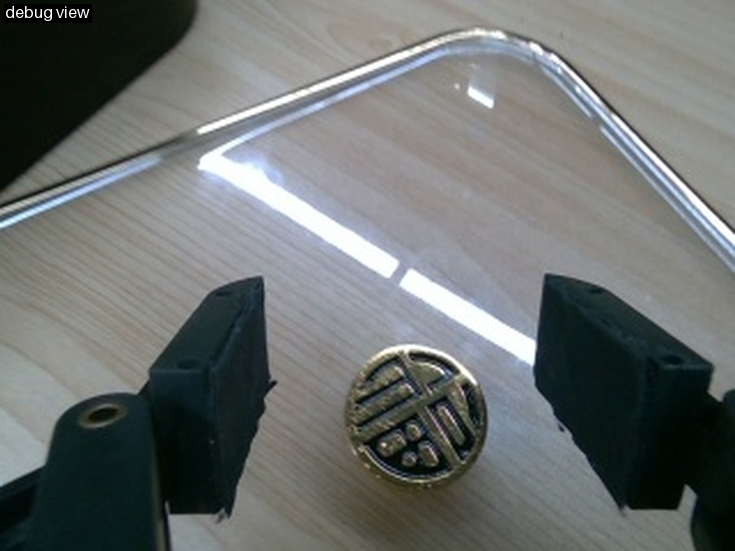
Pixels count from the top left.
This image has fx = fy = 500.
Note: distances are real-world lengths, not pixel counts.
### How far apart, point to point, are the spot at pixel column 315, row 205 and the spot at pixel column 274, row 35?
Approx. 8.5 centimeters

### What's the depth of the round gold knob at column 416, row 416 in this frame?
Approx. 11.5 centimeters

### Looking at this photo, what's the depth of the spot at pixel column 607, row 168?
Approx. 18.3 centimeters

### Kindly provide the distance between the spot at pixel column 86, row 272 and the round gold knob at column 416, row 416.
Approx. 11.4 centimeters

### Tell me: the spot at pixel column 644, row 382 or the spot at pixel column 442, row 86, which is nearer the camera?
The spot at pixel column 644, row 382

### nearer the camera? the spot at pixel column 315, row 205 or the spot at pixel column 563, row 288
The spot at pixel column 563, row 288

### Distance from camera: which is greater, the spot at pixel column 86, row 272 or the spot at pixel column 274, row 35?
The spot at pixel column 274, row 35

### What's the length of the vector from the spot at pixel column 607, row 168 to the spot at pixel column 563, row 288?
Approx. 11.2 centimeters

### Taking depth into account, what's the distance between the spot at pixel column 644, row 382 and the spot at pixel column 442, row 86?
Approx. 15.6 centimeters

